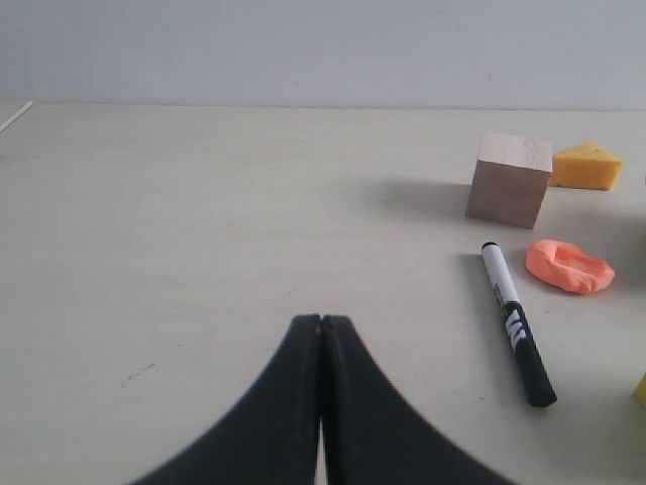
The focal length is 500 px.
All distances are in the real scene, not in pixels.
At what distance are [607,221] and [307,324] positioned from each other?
1.465ft

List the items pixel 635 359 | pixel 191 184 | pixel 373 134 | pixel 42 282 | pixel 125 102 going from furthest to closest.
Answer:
pixel 125 102
pixel 373 134
pixel 191 184
pixel 42 282
pixel 635 359

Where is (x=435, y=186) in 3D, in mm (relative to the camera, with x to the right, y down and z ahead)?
(117, -34, 510)

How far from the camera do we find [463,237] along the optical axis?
0.44 meters

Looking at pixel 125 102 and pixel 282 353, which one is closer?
pixel 282 353

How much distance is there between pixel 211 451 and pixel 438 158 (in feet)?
1.72

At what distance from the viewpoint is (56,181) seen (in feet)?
1.65

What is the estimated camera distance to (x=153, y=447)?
0.914 feet

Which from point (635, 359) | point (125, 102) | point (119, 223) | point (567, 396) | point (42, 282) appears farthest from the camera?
point (125, 102)

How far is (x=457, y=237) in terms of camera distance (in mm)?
440

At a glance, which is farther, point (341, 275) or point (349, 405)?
point (341, 275)

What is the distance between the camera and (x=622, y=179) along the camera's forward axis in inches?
20.86

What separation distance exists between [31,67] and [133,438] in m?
0.54

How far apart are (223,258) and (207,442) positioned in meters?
0.35

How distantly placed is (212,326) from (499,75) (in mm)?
501

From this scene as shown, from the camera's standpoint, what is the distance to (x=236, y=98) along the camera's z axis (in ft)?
2.17

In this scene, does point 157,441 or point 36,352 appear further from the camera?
point 36,352

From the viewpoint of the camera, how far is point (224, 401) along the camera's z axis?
0.991 feet

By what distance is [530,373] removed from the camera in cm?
30.9

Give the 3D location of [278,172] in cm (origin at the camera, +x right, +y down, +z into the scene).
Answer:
(-4.6, -5.1, 52.6)

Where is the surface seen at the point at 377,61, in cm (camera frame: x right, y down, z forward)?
(7.1, -20.2, 63.3)

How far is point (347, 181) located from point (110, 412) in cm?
30.7

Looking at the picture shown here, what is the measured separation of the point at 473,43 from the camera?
62.2cm
